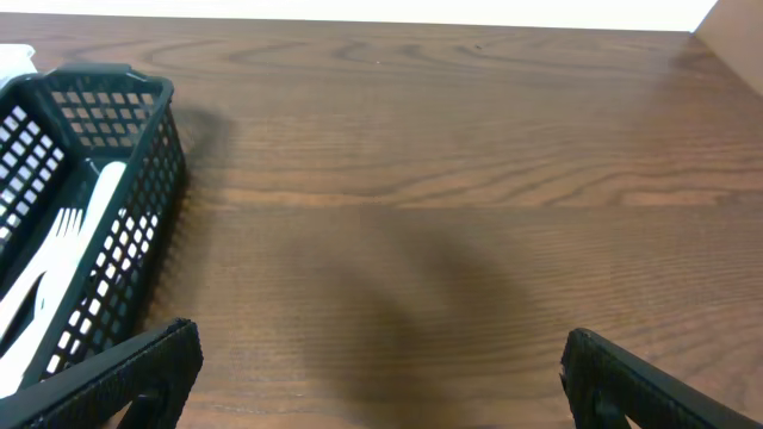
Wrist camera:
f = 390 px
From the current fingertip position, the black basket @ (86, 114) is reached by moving 257mm left, 10mm up and 267mm forward.
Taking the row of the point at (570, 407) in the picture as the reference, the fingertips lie above it.
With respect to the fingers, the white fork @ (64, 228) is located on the left.
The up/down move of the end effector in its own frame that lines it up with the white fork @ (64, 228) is 67mm down.
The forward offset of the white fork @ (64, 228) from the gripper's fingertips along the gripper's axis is 200mm.
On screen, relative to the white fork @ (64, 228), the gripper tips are lower.
